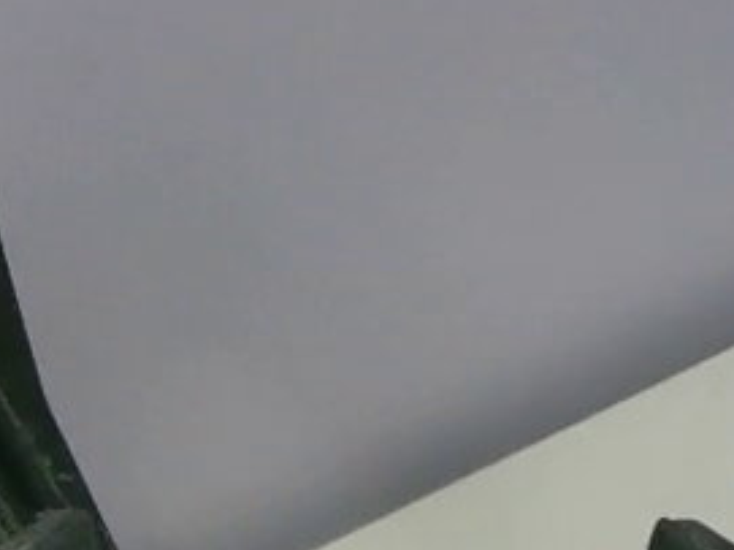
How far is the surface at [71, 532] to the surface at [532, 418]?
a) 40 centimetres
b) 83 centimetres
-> b
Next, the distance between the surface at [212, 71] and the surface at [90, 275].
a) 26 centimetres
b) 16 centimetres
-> b
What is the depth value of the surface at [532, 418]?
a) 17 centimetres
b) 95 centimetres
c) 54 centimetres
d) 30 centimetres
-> b
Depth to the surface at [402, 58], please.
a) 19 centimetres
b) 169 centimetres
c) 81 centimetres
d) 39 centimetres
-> c
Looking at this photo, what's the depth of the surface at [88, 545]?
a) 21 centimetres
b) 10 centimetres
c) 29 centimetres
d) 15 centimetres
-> d
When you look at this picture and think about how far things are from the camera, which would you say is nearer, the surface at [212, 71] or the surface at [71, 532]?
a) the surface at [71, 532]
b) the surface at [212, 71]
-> a
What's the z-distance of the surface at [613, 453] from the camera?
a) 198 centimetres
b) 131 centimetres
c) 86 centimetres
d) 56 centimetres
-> c
